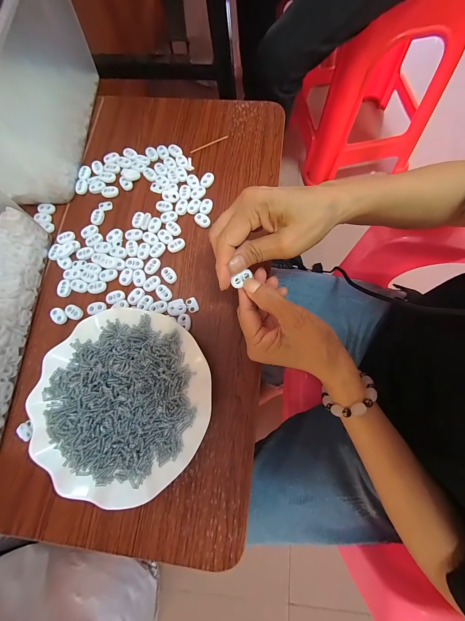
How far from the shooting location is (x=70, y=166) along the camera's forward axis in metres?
0.358

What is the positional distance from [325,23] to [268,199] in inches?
23.29

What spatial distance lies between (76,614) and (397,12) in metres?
1.286

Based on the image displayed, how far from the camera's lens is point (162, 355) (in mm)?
275

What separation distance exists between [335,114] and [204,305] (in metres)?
0.792

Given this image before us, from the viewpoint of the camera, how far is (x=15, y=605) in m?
0.364

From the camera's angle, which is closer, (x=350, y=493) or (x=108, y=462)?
(x=108, y=462)

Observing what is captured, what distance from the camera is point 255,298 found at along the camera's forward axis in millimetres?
233

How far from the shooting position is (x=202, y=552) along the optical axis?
0.237 metres

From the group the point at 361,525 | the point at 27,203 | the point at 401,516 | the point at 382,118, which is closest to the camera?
the point at 401,516

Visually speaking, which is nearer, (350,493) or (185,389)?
(185,389)

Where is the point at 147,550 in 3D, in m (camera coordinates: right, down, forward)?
(-0.081, 0.231, 0.242)

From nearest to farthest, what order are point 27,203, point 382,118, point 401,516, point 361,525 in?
point 401,516 < point 361,525 < point 27,203 < point 382,118

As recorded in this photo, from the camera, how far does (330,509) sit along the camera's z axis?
0.329 m

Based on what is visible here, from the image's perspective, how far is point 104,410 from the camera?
0.873 ft

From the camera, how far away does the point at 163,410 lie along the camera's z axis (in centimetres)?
26.2

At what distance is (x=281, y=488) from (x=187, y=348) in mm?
262

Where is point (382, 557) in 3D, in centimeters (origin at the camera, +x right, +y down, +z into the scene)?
(18.1, 29.8, 28.6)

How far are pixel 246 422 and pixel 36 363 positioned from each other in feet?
0.855

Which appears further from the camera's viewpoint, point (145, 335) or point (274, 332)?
point (145, 335)

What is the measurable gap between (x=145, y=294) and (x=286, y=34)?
2.074 feet

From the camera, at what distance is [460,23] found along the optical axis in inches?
21.40

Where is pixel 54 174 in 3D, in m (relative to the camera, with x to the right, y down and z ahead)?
(-0.235, -0.180, 0.348)
